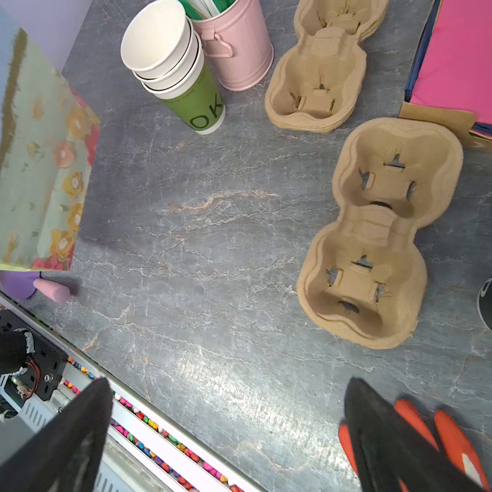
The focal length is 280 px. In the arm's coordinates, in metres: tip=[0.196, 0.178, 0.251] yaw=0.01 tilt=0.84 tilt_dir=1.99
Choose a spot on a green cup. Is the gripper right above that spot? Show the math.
Green cup: at (196, 109)
Going straight down, the gripper lands at: (310, 344)
Error right in the image ≈ -0.117 m
Error up in the image ≈ 0.281 m
Image right, in the arm's axes = (cos(yaw), sin(yaw)) = (cos(0.01), sin(0.01)) = (1.000, 0.010)
Image up, in the arm's axes = (-sin(yaw), cos(yaw)) = (-0.010, 1.000)
Move = error right · image right + error up · image up = -0.117 · (1.000, 0.010) + 0.281 · (-0.010, 1.000) = (-0.120, 0.280) m
New position = tip + move = (0.196, 0.178) + (-0.120, 0.280) = (0.076, 0.458) m
Distance to move = √((-0.120)² + 0.280²) = 0.305 m
Lined up (within 0.02 m)? 0.305 ≥ 0.02, so no
